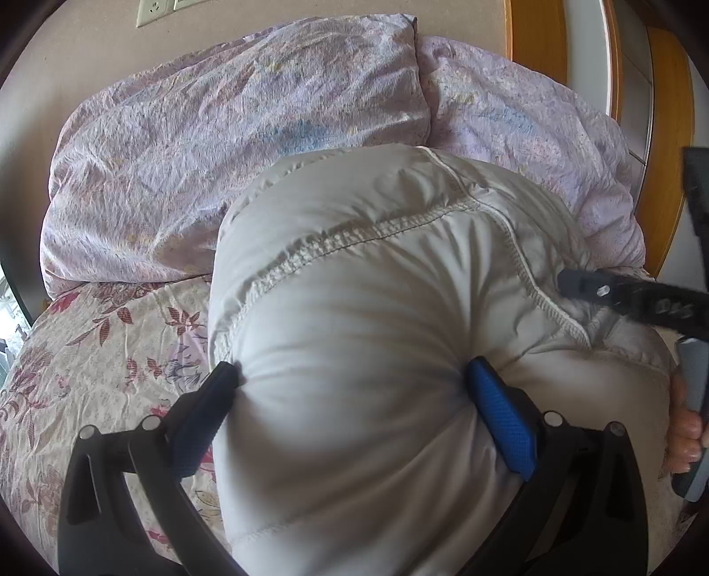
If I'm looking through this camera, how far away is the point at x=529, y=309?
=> It's about 11.5 cm away.
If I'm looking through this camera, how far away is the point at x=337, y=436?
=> It's about 7.7 cm away.
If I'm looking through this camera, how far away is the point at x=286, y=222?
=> It's about 11.8 cm away.
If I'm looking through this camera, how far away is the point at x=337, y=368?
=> It's about 8.7 cm away.
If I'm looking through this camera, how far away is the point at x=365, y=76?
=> It's about 23.0 cm away.
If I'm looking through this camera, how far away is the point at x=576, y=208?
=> It's about 28.1 cm away.
